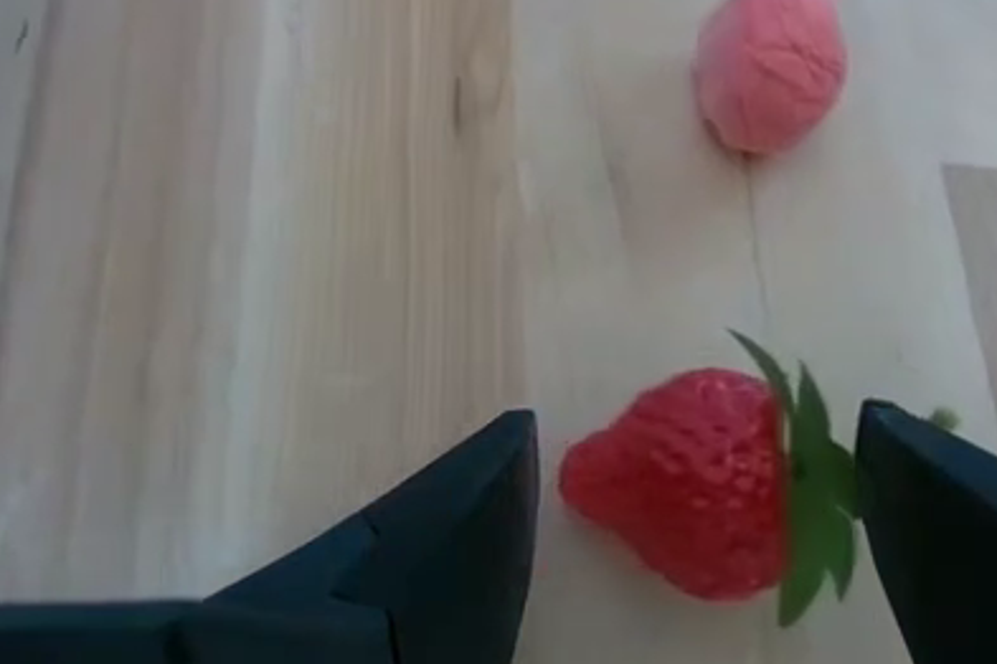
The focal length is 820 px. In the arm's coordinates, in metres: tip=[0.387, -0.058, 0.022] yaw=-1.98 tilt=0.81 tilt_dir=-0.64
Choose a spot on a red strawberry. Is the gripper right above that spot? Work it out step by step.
Red strawberry: at (691, 503)
Going straight down, the gripper lands at: (692, 442)
Gap right in the image ≈ -0.001 m
Gap up in the image ≈ -0.008 m
Image right, in the arm's axes = (cos(yaw), sin(yaw)) = (cos(-1.98), sin(-1.98)) = (-0.398, -0.917)
Image up, in the arm's axes = (-sin(yaw), cos(yaw)) = (0.917, -0.398)
Move = gap right × image right + gap up × image up = -0.001 × (-0.398, -0.917) + (-0.008) × (0.917, -0.398) = (-0.007, 0.004) m
Goal = tip + move = (0.387, -0.058) + (-0.007, 0.004) = (0.380, -0.054) m
Length of the move = √((-0.007)² + 0.004²) = 0.008 m
Lined up (within 0.02 m)? 0.008 < 0.02, so yes
